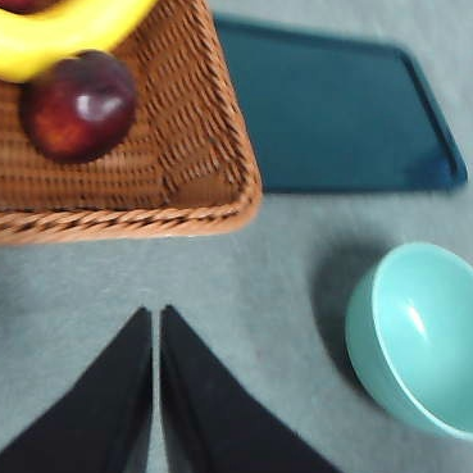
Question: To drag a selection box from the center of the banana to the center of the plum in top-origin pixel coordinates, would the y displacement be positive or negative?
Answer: positive

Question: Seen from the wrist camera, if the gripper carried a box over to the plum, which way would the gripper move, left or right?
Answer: left

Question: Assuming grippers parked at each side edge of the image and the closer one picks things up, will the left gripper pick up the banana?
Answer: yes

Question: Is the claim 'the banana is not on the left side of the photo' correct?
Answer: no

